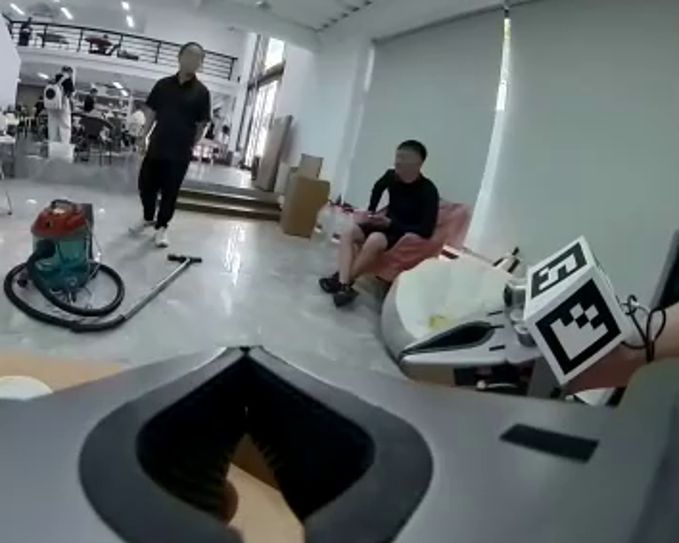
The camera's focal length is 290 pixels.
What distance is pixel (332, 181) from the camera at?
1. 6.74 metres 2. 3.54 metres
2

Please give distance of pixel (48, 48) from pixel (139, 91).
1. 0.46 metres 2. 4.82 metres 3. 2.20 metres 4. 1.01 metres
3

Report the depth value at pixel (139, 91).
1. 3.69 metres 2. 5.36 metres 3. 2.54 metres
1

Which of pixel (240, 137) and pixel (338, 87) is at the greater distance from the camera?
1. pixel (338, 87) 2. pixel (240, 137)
2

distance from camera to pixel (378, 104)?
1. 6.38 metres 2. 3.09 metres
2

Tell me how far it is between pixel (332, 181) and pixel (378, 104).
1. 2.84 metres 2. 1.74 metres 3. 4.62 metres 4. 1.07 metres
4

